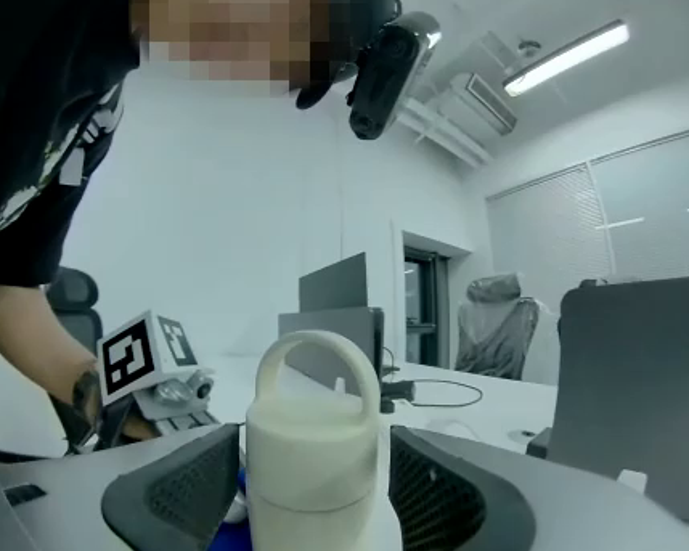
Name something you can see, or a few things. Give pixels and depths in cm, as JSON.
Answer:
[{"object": "bottle", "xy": [315, 513], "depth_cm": 6.3}]

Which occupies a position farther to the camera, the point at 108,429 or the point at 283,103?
the point at 283,103

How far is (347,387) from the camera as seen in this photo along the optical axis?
1.978ft

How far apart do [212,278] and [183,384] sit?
4.073 feet

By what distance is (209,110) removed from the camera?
139.1 cm

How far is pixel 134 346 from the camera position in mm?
145

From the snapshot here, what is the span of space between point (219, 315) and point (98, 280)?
71.2 centimetres

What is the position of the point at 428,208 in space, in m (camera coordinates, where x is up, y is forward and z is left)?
(0.652, 2.319, -0.803)

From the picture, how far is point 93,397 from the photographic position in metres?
0.123

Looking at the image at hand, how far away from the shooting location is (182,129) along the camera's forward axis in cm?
127.5

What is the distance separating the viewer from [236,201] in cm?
140.1

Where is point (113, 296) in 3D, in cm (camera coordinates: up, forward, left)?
(-7.0, 94.0, 121.3)

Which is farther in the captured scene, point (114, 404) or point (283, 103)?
point (283, 103)

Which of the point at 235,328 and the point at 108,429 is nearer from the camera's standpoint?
the point at 108,429

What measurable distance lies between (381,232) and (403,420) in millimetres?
1659

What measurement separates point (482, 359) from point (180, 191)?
6.445 feet

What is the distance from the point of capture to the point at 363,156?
2.004 metres

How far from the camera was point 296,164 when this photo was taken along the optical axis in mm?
1661
